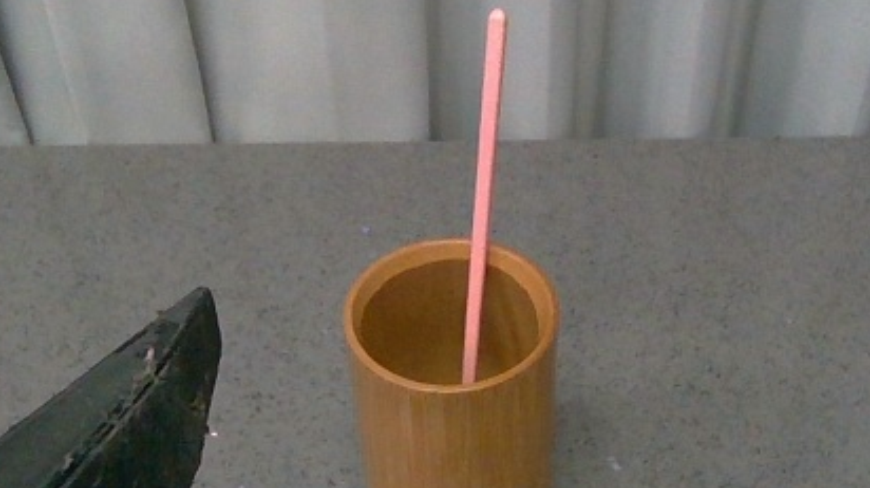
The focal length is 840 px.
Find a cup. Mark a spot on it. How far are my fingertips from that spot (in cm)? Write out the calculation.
Where the fingertips would meet: pixel (546, 311), depth ~ 10.0 cm
Cup: pixel (452, 455), depth ~ 29.8 cm
Ahead = object depth - fingertip depth = 29.8 - 10.0 = 19.8 cm
Right of the fingertips ~ -1.8 cm
Down from the fingertips ~ 9.6 cm
Straight-line distance = sqrt(ahead**2 + right**2 + down**2) = sqrt(19.8**2 + (-1.8)**2 + 9.6**2) = 22.1 cm
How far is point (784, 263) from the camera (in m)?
0.533
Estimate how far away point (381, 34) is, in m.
0.614
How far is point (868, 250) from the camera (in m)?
0.544
